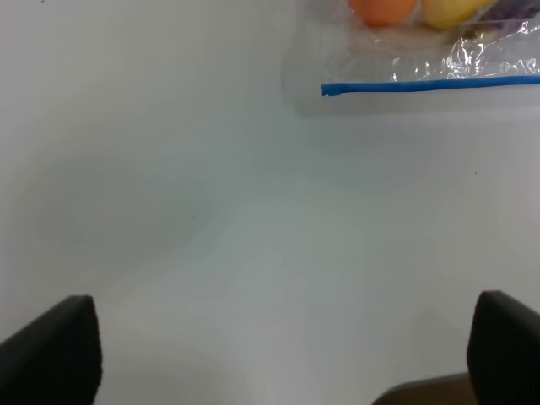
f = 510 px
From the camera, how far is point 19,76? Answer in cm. From where the picture was taken, point 19,76 is about 41.0 cm away.
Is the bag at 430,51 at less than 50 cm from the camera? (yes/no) yes
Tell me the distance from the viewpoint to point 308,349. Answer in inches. From the lens, point 308,349 is about 14.5 in away.
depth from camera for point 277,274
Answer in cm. The camera sees point 277,274 at a depth of 37.9 cm.
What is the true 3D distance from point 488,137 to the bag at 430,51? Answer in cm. Measured in 3D, the distance from point 488,137 to the bag at 430,51 is 8.2 cm.
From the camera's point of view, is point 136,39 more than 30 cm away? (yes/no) yes
